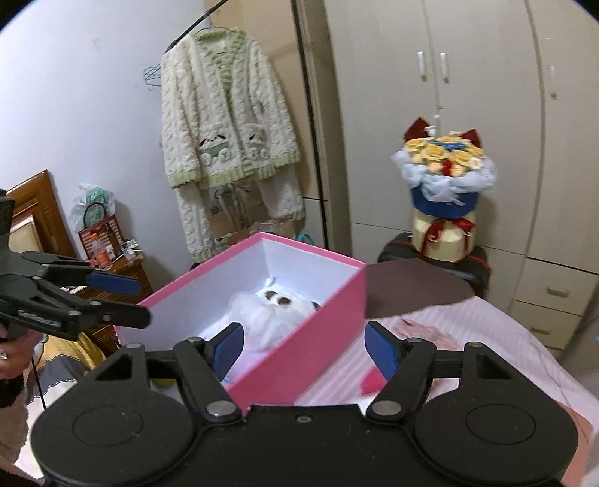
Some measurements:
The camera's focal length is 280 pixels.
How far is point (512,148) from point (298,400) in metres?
My estimate is 0.874 m.
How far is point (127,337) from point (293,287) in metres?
My estimate is 0.283 m.
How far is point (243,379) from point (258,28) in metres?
My estimate is 1.422 m.
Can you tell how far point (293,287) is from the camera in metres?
Roughly 0.483 m from the viewpoint.
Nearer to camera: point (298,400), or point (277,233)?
Point (298,400), I think.
